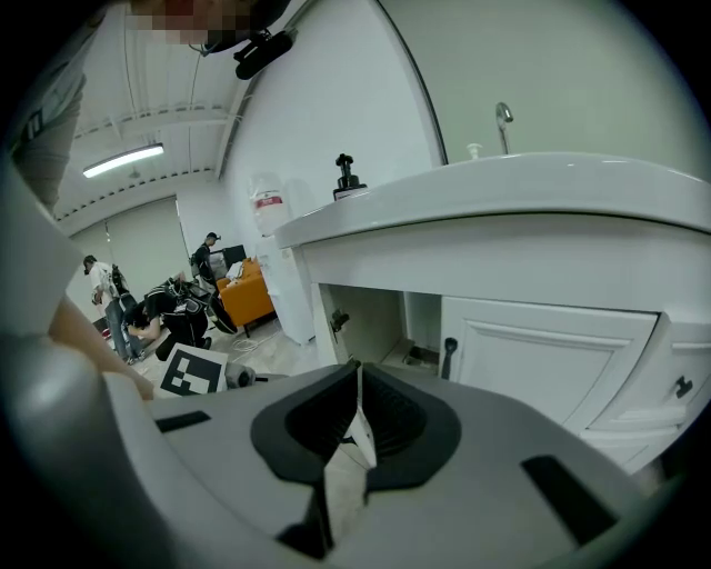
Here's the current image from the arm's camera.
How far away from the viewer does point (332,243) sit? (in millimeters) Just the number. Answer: 301
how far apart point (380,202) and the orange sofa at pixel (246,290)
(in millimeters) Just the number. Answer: 1750
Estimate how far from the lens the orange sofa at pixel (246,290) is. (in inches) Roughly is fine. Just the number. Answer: 59
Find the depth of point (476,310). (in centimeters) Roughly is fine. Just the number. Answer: 18
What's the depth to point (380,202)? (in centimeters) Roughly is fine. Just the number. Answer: 18
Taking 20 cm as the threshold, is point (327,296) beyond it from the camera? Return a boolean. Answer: True
